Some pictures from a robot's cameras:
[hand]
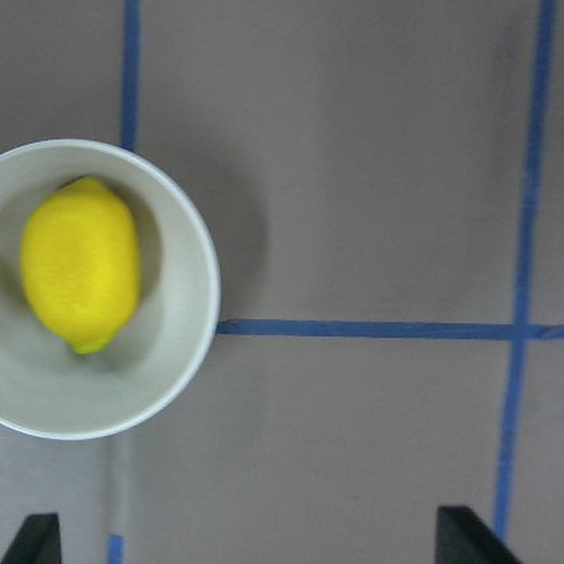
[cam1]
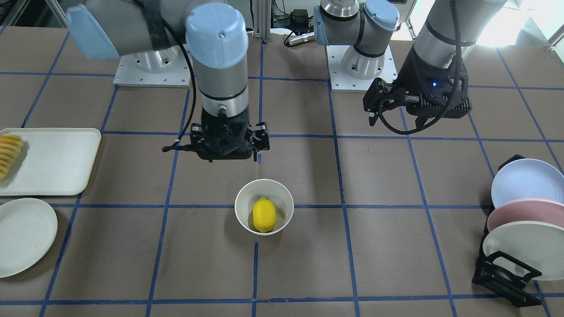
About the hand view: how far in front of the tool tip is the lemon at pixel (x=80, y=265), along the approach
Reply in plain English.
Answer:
In the gripper's forward direction, the gap from the tips to the lemon at pixel (x=80, y=265) measures 17.1 centimeters.
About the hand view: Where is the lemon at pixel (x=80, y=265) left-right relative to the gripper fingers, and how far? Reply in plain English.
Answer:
To line the gripper up with the lemon at pixel (x=80, y=265), it needs to move 7.5 centimeters left.
